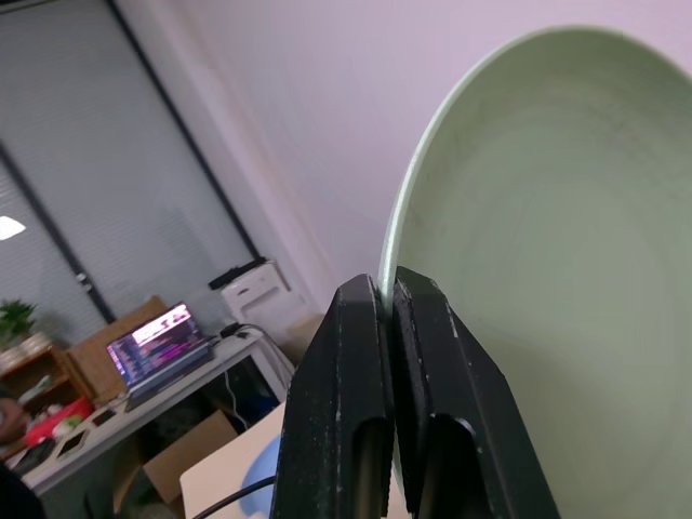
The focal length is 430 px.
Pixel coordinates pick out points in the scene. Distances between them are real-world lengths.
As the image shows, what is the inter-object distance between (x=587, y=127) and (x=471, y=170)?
2.16 inches

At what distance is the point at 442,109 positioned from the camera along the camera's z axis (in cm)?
9.8

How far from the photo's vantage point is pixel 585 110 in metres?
0.143

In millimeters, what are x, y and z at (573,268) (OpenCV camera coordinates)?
(77, 3, 140)

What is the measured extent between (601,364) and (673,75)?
0.099 meters

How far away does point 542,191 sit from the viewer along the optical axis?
0.139 metres

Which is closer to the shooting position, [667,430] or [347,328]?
[347,328]

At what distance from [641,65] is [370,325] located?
5.42 inches

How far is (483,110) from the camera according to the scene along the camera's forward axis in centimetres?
11.9

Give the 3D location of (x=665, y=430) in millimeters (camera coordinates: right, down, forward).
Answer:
(105, 56, 137)

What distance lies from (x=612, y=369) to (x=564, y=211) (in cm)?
5.4

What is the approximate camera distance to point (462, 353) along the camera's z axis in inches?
2.67

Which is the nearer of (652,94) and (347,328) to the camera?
(347,328)

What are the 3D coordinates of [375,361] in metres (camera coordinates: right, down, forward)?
(0.005, 0.016, 0.066)

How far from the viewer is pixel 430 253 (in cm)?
11.5

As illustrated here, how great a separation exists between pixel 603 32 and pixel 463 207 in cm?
6.9

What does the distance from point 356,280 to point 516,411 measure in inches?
1.43

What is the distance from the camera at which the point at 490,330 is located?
4.85 inches

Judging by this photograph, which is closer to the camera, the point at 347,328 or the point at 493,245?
the point at 347,328

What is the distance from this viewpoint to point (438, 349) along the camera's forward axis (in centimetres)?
6.8

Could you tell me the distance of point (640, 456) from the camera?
13.2 cm
